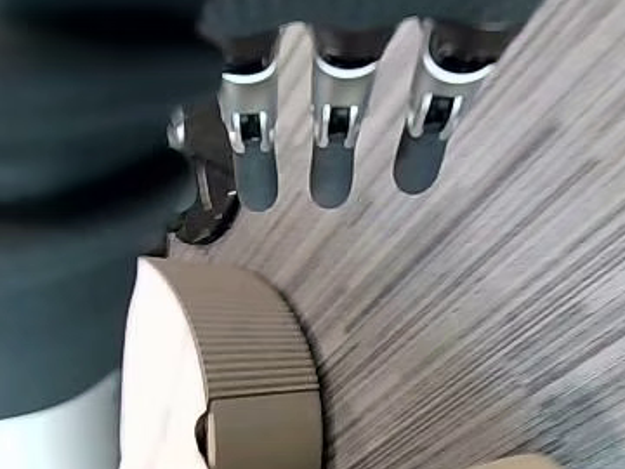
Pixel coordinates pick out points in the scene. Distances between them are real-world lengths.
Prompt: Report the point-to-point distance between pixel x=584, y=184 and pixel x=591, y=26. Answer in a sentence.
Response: In the real scene, pixel x=584, y=184 and pixel x=591, y=26 are separated by 18.7 centimetres, point to point.

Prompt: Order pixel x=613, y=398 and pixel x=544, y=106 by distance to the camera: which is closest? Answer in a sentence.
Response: Of pixel x=613, y=398 and pixel x=544, y=106, nearest the camera position is pixel x=613, y=398.

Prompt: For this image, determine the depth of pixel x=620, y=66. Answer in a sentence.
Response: Seen from the camera, pixel x=620, y=66 lies at a depth of 72.2 centimetres.

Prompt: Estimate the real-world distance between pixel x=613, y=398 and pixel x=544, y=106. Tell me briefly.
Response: Between pixel x=613, y=398 and pixel x=544, y=106, the distance is 36.1 centimetres.

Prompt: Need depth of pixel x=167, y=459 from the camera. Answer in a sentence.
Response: Relative to the camera, pixel x=167, y=459 sits at a depth of 76.1 centimetres.

